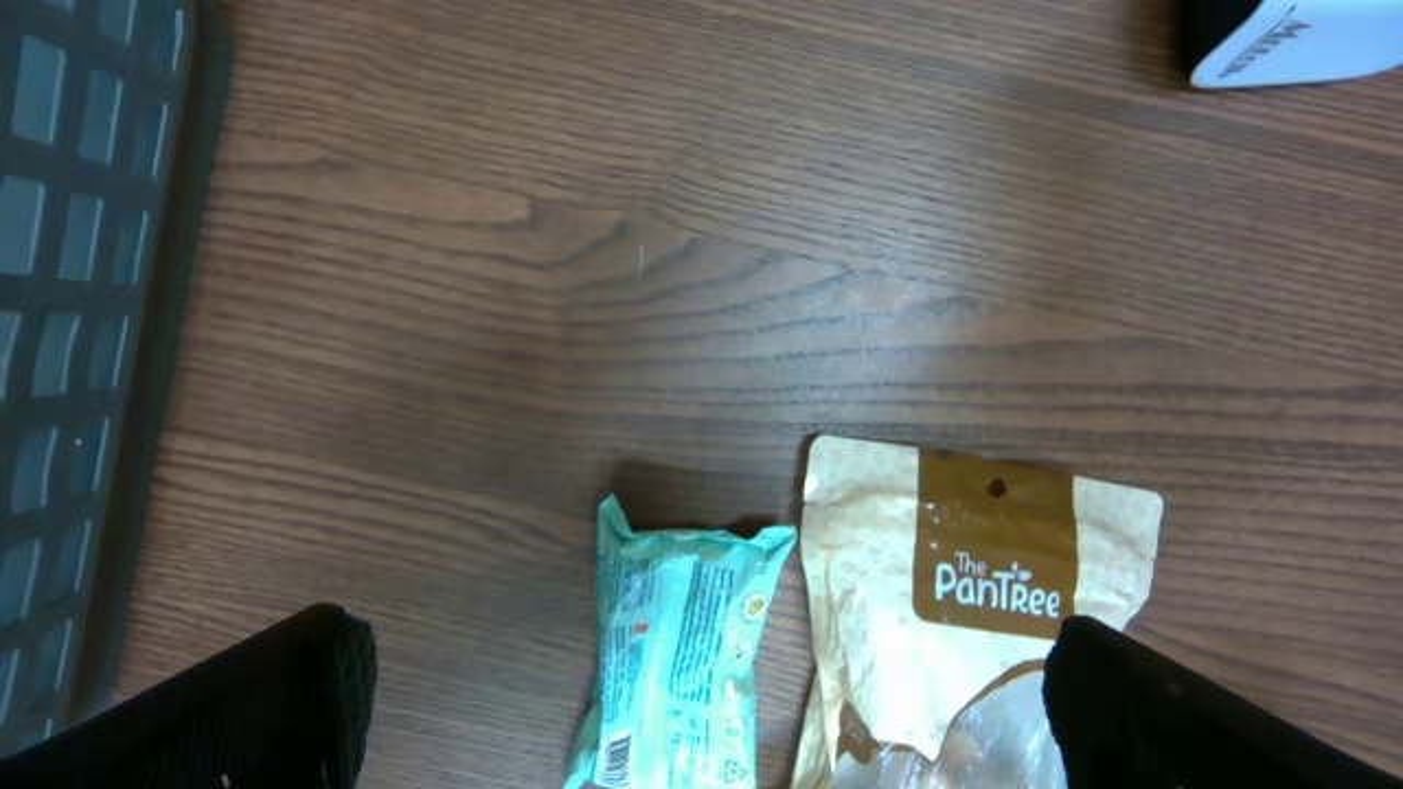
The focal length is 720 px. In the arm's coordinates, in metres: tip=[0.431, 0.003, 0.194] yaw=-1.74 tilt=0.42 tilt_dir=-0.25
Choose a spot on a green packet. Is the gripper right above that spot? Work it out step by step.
Green packet: pixel (685, 581)
Spot straight below the gripper: (684, 459)
Error right in the picture ~ 0.000 m
Error up in the picture ~ -0.043 m
Picture right, in the arm's axes = (cos(yaw), sin(yaw)) = (cos(-1.74), sin(-1.74)) = (-0.168, -0.986)
Picture up, in the arm's axes = (-sin(yaw), cos(yaw)) = (0.986, -0.168)
Move = error right * picture right + error up * picture up = 0.000 * (-0.168, -0.986) + (-0.043) * (0.986, -0.168) = (-0.042, 0.007) m
New position = tip + move = (0.431, 0.003) + (-0.042, 0.007) = (0.389, 0.010) m
Distance to move = sqrt((-0.042)**2 + 0.007**2) = 0.043 m
Lined up (within 0.02 m)? 0.043 >= 0.02, so no
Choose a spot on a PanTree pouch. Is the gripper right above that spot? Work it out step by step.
PanTree pouch: pixel (967, 549)
Spot straight below the gripper: (684, 459)
Error right in the picture ~ 0.109 m
Error up in the picture ~ -0.031 m
Picture right, in the arm's axes = (cos(yaw), sin(yaw)) = (cos(-1.74), sin(-1.74)) = (-0.168, -0.986)
Picture up, in the arm's axes = (-sin(yaw), cos(yaw)) = (0.986, -0.168)
Move = error right * picture right + error up * picture up = 0.109 * (-0.168, -0.986) + (-0.031) * (0.986, -0.168) = (-0.049, -0.102) m
New position = tip + move = (0.431, 0.003) + (-0.049, -0.102) = (0.382, -0.099) m
Distance to move = sqrt((-0.049)**2 + (-0.102)**2) = 0.113 m
Lined up (within 0.02 m)? 0.113 >= 0.02, so no
